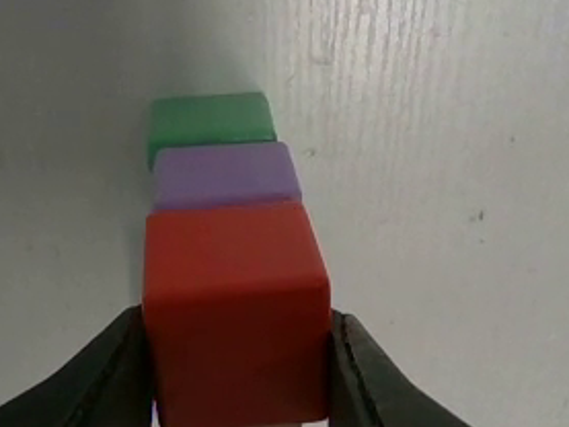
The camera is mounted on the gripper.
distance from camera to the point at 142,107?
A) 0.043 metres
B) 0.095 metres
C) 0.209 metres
C) 0.209 metres
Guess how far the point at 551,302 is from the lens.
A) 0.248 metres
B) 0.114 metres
A) 0.248 metres
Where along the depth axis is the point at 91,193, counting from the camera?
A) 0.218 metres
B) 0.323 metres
A) 0.218 metres
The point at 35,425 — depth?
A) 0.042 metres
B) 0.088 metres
B) 0.088 metres
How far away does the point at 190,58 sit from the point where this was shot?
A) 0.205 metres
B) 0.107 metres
A) 0.205 metres
